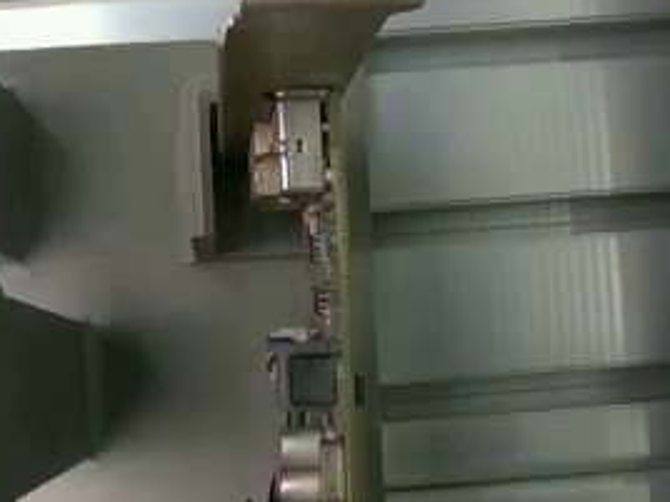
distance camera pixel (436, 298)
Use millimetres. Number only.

230

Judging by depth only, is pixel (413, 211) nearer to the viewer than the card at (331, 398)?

no

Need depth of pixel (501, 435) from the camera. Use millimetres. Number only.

227

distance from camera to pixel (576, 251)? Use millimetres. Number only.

233

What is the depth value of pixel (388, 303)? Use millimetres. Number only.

229

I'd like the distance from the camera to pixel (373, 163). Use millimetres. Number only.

232

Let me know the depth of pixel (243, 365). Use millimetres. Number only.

219

